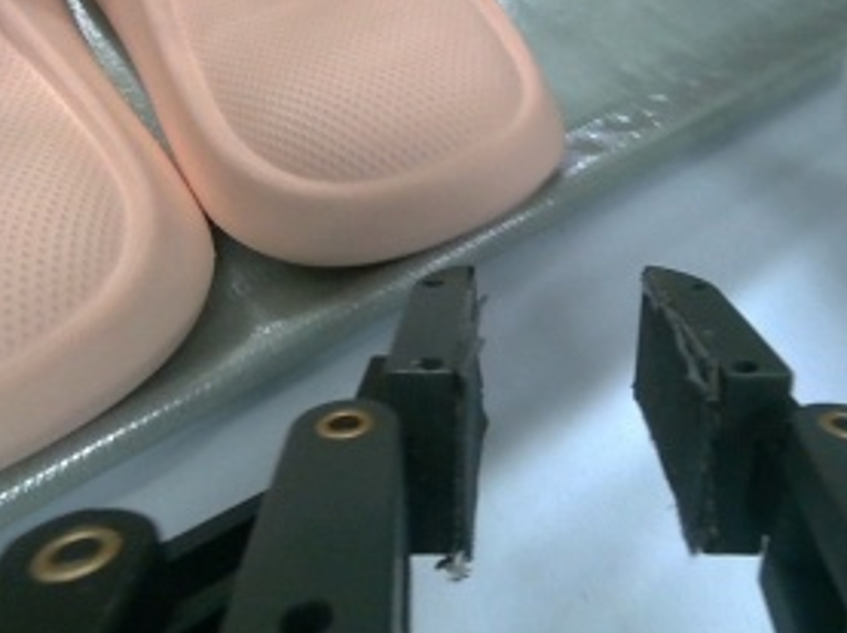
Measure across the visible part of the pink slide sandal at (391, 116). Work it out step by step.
Real size ≈ 9.3 cm
Endpoints: (157, 116), (558, 116)
Size in the image = 558 - 157 = 401 px
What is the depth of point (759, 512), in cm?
8.2
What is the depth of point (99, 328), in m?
0.115
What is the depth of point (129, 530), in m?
0.062
